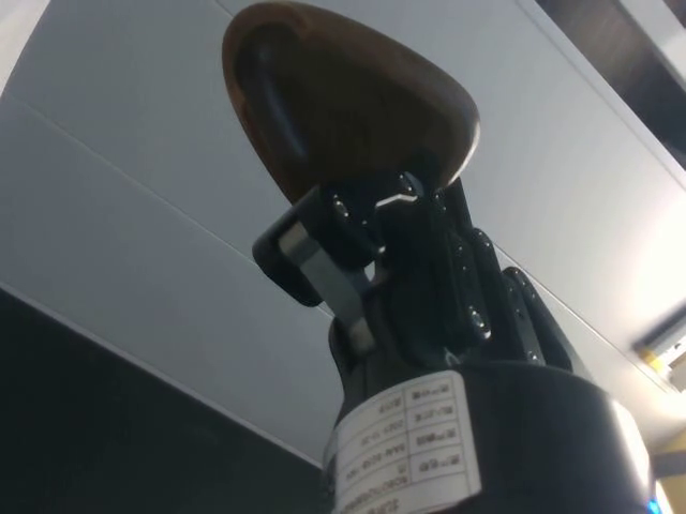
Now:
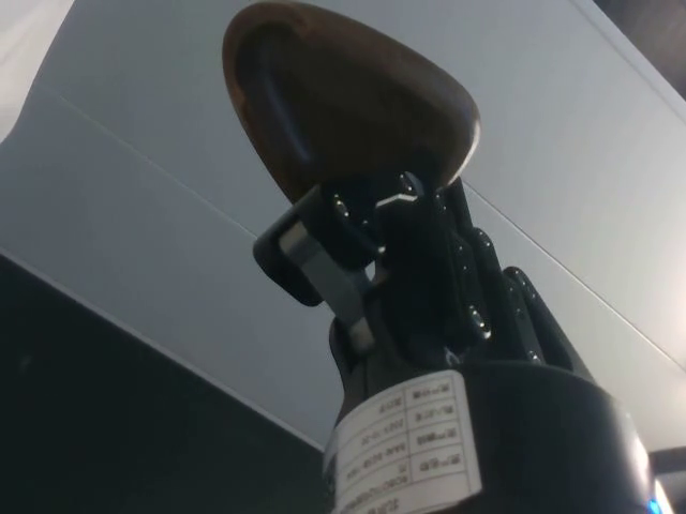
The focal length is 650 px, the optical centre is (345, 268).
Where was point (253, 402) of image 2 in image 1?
[212, 400]
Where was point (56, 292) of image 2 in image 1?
[7, 296]
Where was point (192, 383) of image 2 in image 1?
[150, 385]
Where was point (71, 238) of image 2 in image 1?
[22, 240]
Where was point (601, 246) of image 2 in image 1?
[548, 240]
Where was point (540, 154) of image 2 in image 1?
[491, 153]
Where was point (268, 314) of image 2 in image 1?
[228, 312]
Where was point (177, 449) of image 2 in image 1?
[138, 451]
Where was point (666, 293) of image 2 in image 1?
[606, 283]
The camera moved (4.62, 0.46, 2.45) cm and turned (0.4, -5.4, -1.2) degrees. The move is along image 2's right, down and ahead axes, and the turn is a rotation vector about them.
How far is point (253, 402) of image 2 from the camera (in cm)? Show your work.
Match in image 1: (212, 400)
Lens distortion: small
With the camera's turn undone = (212, 400) rotated by (-0.4, 5.4, 1.2) degrees = (272, 401)
Shift in x = 272 - 253 = 19 px
Pixels from centre = 272 - 345 = -73 px
Depth = (focal length × move right - pixels from centre × move ahead) / shift = (650 × 4.62 - (-73) × 2.45) / 19 = (3003 - (-178.85)) / 19 = 3181.85 / 19 = 167.5 cm
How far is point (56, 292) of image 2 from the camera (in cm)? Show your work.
Match in image 1: (7, 296)
Lens distortion: small
With the camera's turn undone = (7, 296) rotated by (-0.4, 5.4, 1.2) degrees = (81, 293)
Shift in x = 81 - 56 = 25 px
Pixels from centre = 81 - 345 = -264 px
Depth = (focal length × move right - pixels from centre × move ahead) / shift = (650 × 4.62 - (-264) × 2.45) / 25 = (3003 - (-646.8)) / 25 = 3649.8 / 25 = 146.0 cm
